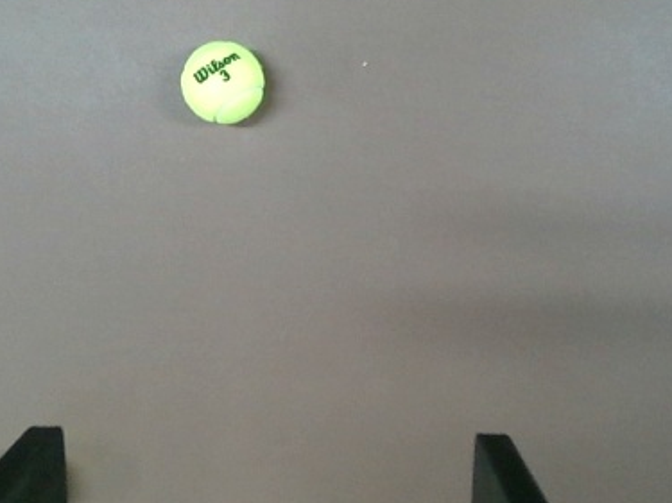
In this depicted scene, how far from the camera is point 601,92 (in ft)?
2.010

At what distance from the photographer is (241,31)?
0.599 metres

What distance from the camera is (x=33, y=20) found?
59.4cm

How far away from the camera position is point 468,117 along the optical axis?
2.020ft

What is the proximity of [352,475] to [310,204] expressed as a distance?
0.263 m

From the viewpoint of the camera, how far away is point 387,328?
25.63 inches

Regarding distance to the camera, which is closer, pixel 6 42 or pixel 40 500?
pixel 40 500

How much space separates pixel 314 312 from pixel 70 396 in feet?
0.809

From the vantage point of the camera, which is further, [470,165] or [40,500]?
[470,165]

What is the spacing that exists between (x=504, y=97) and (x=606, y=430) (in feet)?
1.077

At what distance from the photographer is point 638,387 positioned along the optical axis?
664 mm

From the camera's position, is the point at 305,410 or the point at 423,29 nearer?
the point at 423,29

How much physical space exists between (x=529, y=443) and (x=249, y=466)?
267mm

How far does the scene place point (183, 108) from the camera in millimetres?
611

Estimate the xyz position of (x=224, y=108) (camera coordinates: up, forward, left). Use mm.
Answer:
(118, 564, 92)

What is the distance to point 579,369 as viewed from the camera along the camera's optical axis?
661mm

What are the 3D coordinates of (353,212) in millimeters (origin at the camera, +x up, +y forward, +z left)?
(36, 631, -16)
